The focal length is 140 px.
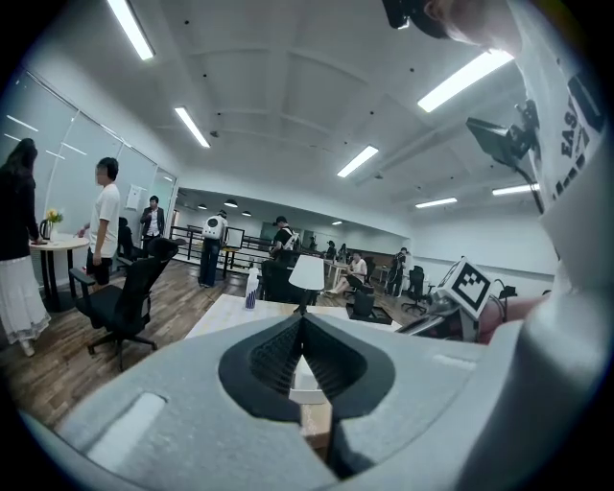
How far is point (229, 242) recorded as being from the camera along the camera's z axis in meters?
2.988

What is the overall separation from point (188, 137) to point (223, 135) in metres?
0.928

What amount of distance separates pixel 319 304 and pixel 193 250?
11.962 ft

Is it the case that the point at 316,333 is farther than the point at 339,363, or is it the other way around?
the point at 316,333

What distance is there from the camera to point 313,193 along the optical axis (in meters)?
4.056

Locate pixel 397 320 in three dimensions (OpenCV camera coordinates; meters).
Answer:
(1.914, 1.581, 2.441)

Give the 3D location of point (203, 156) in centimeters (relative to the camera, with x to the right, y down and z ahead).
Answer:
(-289.4, -252.2, 336.7)

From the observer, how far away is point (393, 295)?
409.2 centimetres

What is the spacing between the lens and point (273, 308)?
0.853 m

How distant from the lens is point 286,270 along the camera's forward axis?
1.132 meters

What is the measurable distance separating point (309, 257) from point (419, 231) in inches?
215.74

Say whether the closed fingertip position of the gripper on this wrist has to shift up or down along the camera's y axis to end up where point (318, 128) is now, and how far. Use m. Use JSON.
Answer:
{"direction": "up", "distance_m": 2.582}

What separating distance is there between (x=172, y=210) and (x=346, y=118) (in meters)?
4.801

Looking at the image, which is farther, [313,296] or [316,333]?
[313,296]

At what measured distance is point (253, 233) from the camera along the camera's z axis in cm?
497.2

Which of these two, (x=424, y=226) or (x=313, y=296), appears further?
(x=424, y=226)

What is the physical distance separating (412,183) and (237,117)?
16.041 feet

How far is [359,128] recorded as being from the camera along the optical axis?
2.423 metres

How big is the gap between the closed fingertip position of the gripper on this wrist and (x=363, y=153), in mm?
2721

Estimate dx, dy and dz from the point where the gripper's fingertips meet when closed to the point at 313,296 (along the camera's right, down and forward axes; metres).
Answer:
(0.076, 0.406, 1.085)

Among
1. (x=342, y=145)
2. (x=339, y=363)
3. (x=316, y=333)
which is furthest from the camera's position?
(x=342, y=145)

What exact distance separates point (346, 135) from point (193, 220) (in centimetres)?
539.3

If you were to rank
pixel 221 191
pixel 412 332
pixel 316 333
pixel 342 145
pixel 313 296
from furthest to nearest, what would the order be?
pixel 221 191 > pixel 342 145 > pixel 313 296 > pixel 412 332 > pixel 316 333

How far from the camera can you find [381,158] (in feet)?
10.098

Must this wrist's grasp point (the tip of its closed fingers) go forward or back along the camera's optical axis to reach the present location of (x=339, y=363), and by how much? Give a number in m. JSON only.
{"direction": "back", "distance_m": 0.047}

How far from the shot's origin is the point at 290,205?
395.2 centimetres

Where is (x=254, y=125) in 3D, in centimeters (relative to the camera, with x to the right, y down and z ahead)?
(-116.4, -283.4, 281.3)
